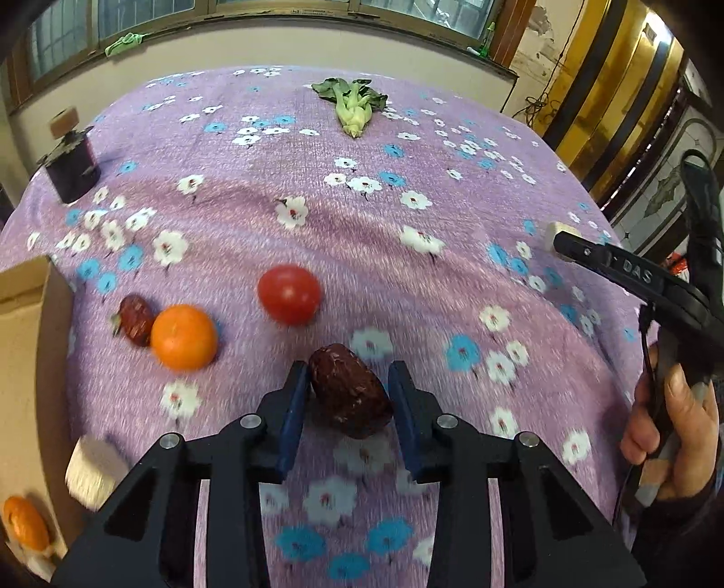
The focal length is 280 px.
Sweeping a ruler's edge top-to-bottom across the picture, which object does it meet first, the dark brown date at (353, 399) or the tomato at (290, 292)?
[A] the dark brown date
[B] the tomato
[B]
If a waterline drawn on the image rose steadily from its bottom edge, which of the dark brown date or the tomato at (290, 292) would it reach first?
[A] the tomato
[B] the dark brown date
[B]
